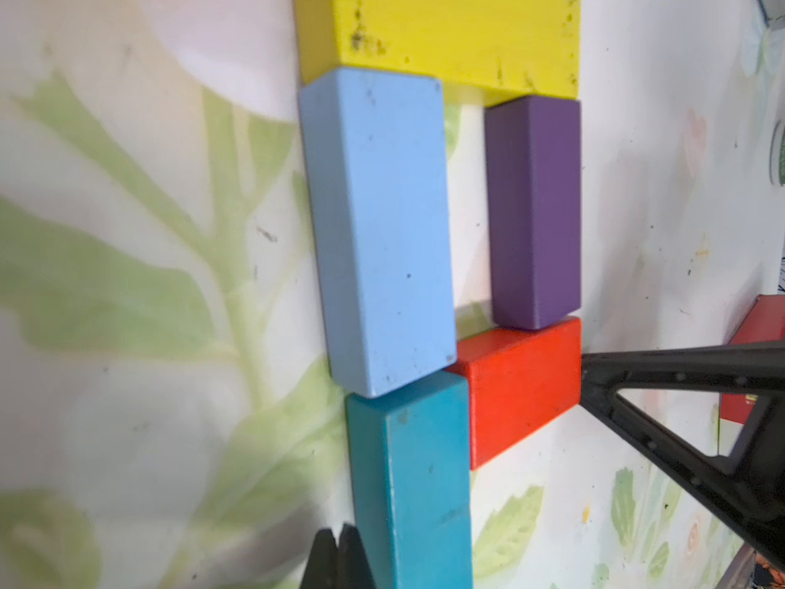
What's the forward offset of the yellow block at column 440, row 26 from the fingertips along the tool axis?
4.4 cm.
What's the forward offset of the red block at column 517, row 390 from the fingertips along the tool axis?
3.8 cm.
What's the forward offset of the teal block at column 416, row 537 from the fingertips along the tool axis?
0.6 cm.
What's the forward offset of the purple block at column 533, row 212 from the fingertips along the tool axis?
5.6 cm.
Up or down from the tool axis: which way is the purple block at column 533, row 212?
Up.
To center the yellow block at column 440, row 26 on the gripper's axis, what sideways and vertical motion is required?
Right: 2.1 cm, then up: 10.1 cm.
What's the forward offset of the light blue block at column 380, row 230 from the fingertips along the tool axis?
2.2 cm.
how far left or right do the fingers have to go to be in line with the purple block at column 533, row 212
Right: 5.4 cm.
